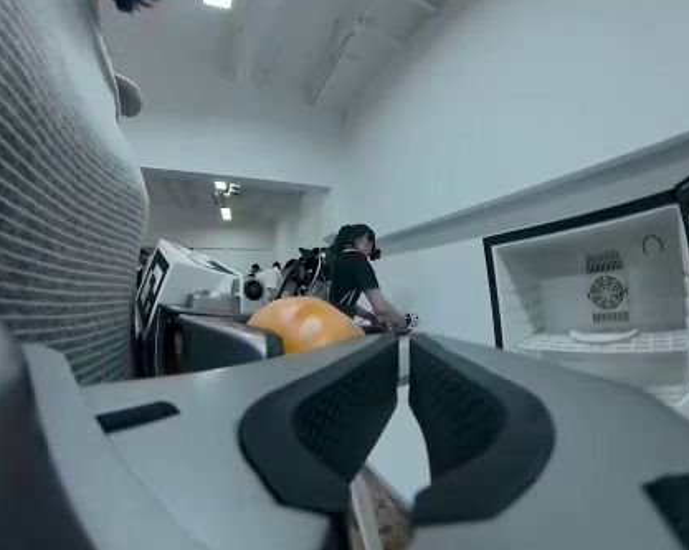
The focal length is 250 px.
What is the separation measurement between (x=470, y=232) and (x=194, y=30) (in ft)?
10.134

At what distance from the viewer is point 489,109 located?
0.962 m

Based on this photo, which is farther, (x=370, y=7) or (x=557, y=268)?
(x=370, y=7)

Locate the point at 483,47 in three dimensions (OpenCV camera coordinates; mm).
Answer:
(750, -1272, 887)

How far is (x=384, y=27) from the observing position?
1412 millimetres

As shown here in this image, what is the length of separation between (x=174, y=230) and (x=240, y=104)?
140.24 inches

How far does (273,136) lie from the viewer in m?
2.344

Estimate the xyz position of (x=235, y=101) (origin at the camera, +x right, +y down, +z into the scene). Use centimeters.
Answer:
(-123.7, -173.3, 218.6)

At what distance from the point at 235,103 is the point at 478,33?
238.5 centimetres

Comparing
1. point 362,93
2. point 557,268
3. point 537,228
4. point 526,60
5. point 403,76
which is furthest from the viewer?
point 362,93

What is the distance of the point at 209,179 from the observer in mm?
2252

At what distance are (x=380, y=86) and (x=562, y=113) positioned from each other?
1.787m

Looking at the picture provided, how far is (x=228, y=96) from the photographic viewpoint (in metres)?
2.153

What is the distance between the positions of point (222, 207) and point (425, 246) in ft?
14.820

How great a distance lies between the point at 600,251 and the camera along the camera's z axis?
0.408 metres

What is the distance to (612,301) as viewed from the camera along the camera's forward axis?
38.9 cm

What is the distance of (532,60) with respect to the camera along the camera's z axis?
26.28 inches

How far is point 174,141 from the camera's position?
1990 millimetres

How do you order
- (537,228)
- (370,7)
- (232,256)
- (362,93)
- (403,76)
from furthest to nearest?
(232,256)
(362,93)
(403,76)
(370,7)
(537,228)

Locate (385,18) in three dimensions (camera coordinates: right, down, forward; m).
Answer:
(0.238, -2.030, 1.330)

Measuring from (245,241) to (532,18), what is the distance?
5.596 meters

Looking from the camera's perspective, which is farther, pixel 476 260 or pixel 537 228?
pixel 476 260
